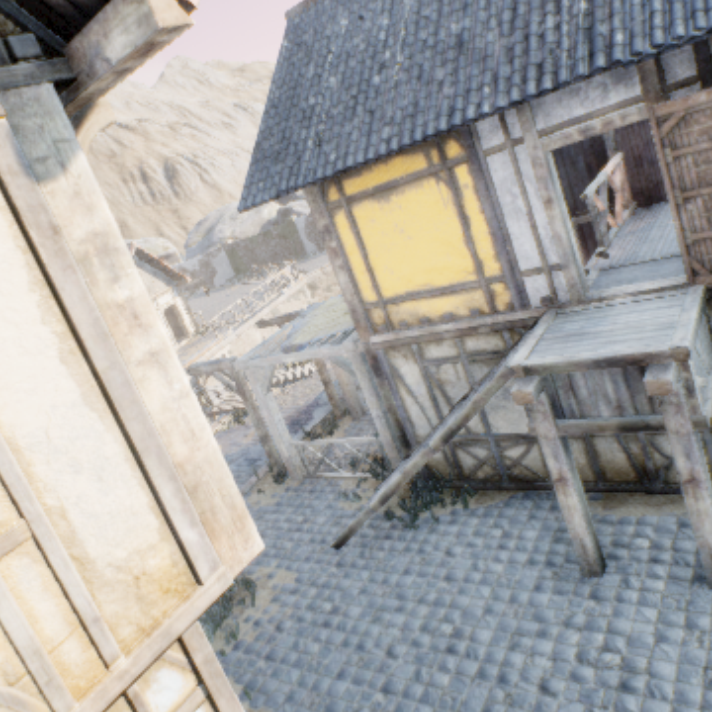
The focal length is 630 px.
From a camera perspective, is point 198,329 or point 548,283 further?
point 198,329

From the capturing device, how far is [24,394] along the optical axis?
2948 millimetres

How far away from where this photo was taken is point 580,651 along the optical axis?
762 cm

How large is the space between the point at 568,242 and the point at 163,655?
284 inches

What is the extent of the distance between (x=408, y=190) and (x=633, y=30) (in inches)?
135

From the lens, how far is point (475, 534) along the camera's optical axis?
1019 centimetres

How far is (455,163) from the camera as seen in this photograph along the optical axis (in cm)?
898

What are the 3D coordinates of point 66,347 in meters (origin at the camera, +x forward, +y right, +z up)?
(3.13, -1.51, 0.05)

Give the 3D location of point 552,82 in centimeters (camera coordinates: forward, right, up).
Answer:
(751, 220, 314)

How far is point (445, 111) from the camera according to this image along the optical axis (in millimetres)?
8338

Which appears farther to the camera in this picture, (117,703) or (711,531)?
(711,531)

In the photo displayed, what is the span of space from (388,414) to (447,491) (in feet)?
5.58

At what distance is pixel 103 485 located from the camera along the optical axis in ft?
10.6

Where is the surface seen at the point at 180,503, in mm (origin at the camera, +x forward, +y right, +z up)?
(3549, -1016, -844)

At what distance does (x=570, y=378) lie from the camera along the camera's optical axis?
7.63m

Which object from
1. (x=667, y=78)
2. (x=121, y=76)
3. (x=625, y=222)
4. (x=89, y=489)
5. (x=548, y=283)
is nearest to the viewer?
(x=89, y=489)

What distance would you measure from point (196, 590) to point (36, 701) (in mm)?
973

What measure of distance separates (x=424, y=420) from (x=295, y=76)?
6.48m

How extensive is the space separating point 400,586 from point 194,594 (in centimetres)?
657

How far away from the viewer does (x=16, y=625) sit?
2.81m

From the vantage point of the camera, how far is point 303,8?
11.9 m

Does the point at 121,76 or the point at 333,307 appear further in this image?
the point at 333,307

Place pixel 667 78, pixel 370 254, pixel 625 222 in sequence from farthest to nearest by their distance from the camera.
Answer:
pixel 625 222 > pixel 370 254 > pixel 667 78
